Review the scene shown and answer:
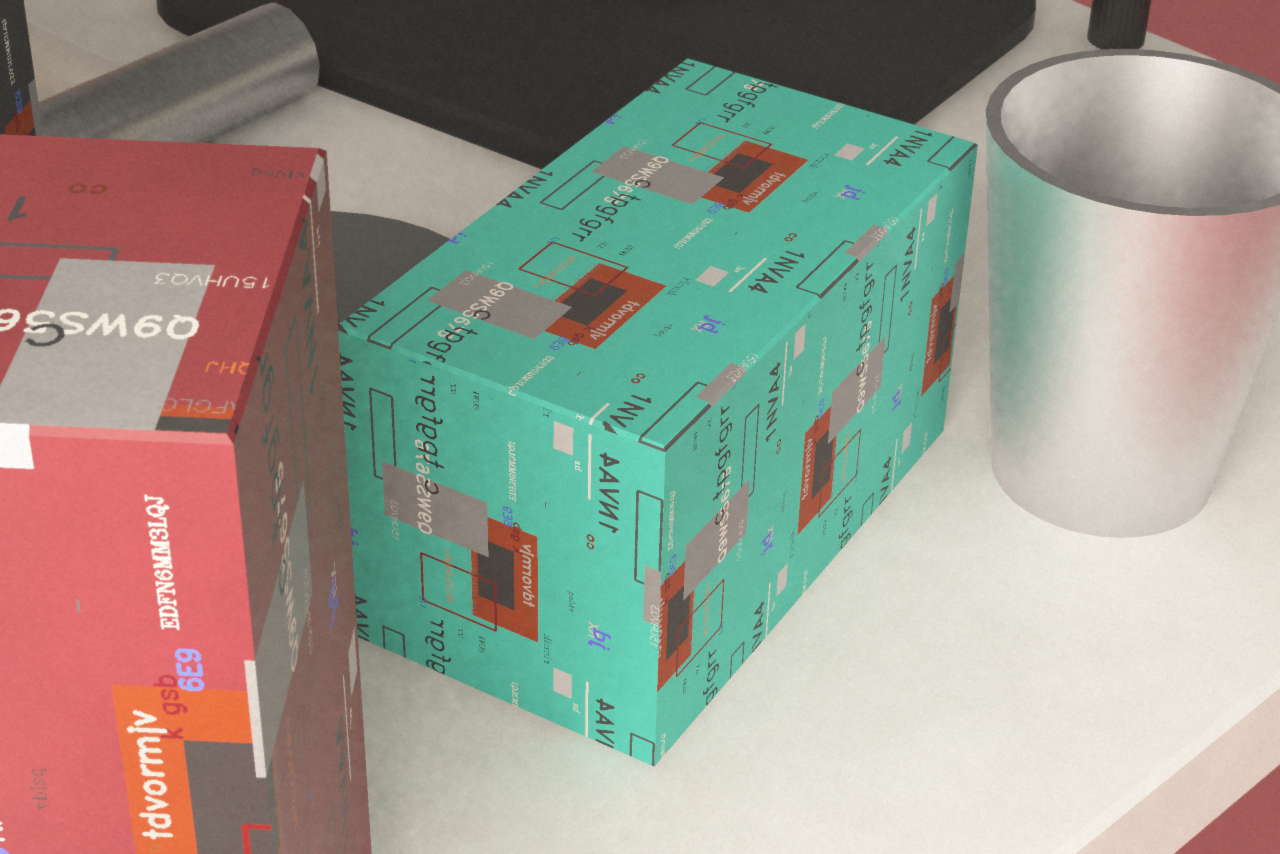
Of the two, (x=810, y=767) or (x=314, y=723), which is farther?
(x=810, y=767)

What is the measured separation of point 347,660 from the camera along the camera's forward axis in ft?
1.071

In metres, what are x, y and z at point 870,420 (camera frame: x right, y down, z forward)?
(0.047, -0.001, 0.479)

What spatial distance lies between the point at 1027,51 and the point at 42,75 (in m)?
0.277

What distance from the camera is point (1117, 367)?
0.464 m

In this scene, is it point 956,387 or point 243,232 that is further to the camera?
point 956,387

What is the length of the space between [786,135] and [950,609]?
0.102m

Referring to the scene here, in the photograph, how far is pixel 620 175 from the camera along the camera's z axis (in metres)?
0.467

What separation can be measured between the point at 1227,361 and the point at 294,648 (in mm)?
247

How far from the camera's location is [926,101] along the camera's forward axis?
2.094 feet

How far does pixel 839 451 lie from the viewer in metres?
0.468

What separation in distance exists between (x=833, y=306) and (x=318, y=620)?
0.547 ft

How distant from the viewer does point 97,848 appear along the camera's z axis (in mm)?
275

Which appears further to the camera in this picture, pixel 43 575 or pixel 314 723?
pixel 314 723

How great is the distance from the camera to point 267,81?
0.621m

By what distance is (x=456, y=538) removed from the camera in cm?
43.2

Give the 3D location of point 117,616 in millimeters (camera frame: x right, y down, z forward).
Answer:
(-56, 20, 254)
